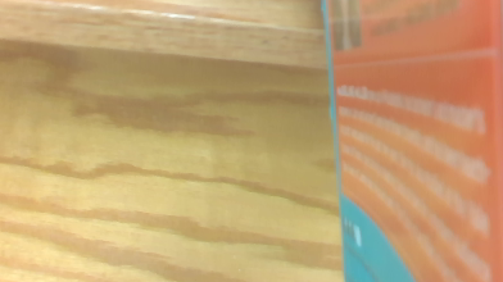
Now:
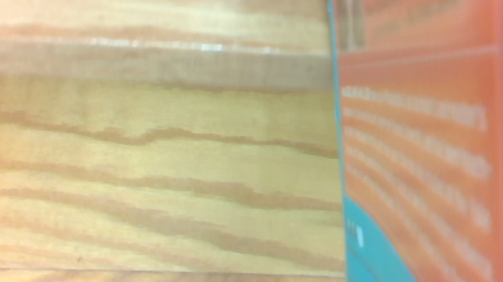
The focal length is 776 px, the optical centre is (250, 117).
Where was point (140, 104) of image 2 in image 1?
[92, 140]
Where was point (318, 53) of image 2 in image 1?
[272, 25]
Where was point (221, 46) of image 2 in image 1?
[188, 16]
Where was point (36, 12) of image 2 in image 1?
out of view
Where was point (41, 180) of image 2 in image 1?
out of view
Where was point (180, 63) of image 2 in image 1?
[151, 32]
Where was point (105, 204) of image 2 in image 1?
[53, 234]
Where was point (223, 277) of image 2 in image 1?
out of view
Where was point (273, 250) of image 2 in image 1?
out of view
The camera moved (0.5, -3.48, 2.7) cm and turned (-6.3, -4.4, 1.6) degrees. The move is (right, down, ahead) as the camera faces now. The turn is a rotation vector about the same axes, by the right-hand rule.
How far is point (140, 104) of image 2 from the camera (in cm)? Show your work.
In image 1: (92, 140)
Lens distortion: small
With the camera's turn undone = (92, 140) rotated by (6.3, 4.4, -1.6) degrees = (152, 58)
Disparity in y = 58 - 104 = -46 px
Pixels from centre = 58 - 117 = -59 px
Depth = (focal length * move down - pixels from centre * move ahead) / disparity = (776 * (-3.48) - (-59) * 2.7) / (-46) = (-2700.48 - (-159.3)) / (-46) = -2541.18 / (-46) = 55.2 cm
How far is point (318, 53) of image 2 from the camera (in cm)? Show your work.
In image 1: (272, 25)
Lens distortion: small
With the camera's turn undone = (272, 25) rotated by (6.3, 4.4, -1.6) degrees = (329, -65)
Disparity in y = -65 - 53 = -118 px
Pixels from centre = -65 - 117 = -182 px
Depth = (focal length * move down - pixels from centre * move ahead) / disparity = (776 * (-3.48) - (-182) * 2.7) / (-118) = (-2700.48 - (-491.4)) / (-118) = -2209.08 / (-118) = 18.7 cm
